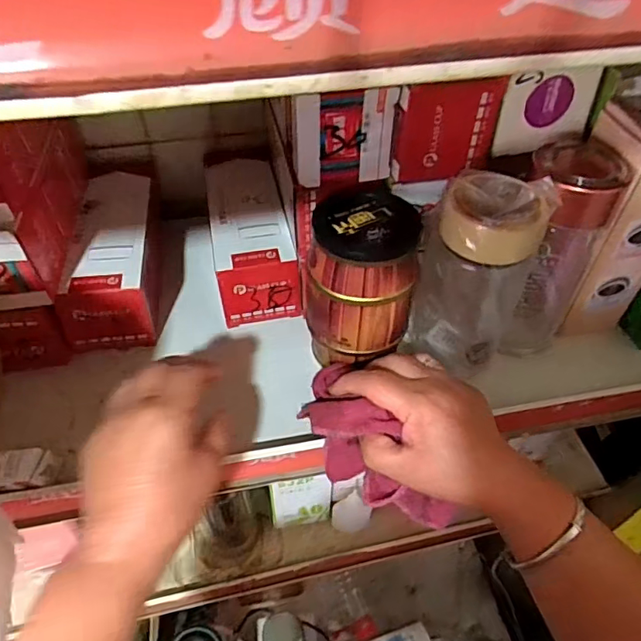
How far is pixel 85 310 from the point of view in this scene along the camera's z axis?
414mm

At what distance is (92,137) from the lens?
526 mm

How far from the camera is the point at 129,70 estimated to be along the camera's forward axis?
0.405 feet

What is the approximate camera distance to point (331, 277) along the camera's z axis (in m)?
0.358

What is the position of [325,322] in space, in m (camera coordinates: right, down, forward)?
(0.004, 0.001, 0.389)

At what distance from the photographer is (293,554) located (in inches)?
24.59

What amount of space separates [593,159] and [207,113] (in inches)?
14.52

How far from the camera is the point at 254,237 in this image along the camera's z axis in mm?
453

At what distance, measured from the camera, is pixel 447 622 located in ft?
3.538

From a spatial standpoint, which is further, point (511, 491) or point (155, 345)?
point (155, 345)

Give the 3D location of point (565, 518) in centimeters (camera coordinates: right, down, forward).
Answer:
(14.7, 11.9, 31.2)

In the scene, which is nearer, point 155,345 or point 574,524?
point 574,524

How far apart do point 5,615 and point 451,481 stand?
251 mm

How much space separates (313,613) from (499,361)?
0.820m

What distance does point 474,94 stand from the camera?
0.342 meters

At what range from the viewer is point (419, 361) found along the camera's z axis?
0.380 m

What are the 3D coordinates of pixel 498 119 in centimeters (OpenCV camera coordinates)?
(12.5, -14.2, 36.7)

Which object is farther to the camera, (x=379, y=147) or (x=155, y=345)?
(x=155, y=345)

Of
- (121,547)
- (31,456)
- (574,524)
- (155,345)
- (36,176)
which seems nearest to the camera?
(121,547)

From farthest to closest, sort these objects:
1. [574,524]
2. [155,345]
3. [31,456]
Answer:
[155,345] > [31,456] > [574,524]

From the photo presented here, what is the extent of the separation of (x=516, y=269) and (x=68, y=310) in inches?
13.34

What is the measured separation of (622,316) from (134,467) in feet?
1.366

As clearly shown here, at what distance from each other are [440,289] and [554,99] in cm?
15.4
